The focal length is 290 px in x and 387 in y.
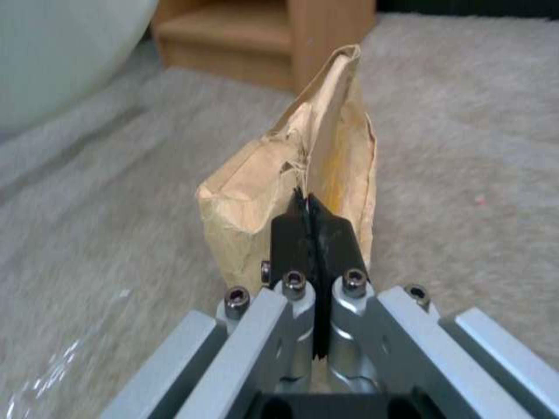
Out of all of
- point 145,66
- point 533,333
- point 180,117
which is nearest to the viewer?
point 533,333

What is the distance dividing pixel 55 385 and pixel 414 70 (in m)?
0.57

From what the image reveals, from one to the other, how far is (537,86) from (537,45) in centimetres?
12.4

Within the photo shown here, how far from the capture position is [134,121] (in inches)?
20.27

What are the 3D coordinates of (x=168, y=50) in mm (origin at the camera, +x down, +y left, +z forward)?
(-278, 261, 653)

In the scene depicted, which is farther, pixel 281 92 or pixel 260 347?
pixel 281 92

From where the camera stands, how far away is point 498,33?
1.747 ft

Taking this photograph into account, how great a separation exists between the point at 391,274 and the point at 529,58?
1.419ft

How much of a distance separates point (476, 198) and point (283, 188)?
0.828ft

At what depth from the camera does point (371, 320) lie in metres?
0.08

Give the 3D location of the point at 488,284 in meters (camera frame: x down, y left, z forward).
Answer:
(0.047, -0.173, 0.236)

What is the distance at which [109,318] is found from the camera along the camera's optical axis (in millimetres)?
266

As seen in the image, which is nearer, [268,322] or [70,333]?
[268,322]

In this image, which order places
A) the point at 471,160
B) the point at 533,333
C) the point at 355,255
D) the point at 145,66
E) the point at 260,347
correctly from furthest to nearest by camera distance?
the point at 145,66 > the point at 471,160 > the point at 533,333 > the point at 355,255 > the point at 260,347

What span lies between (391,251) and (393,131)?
6.66 inches

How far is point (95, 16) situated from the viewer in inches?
7.14

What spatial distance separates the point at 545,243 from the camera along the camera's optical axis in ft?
0.83

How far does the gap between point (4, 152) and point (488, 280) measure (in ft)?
2.43

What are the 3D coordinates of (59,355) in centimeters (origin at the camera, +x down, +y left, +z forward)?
(9.7, 19.7, 25.0)

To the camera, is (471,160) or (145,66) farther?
(145,66)

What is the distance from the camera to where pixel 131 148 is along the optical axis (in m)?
0.46

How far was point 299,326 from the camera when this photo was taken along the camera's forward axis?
88 millimetres

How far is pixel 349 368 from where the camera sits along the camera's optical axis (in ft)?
0.31
